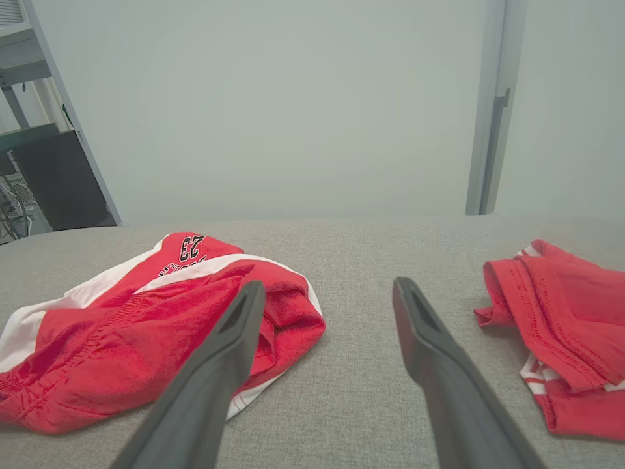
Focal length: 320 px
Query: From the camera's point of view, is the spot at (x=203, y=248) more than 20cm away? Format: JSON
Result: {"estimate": true}
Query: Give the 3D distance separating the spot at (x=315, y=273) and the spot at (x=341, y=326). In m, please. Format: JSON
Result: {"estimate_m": 0.086}
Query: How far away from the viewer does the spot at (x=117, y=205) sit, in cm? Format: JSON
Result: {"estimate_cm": 97.6}
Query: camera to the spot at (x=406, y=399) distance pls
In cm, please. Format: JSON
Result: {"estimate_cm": 20.0}
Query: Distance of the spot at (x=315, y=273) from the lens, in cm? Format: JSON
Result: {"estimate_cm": 34.0}
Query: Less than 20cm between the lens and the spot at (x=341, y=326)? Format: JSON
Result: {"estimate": false}
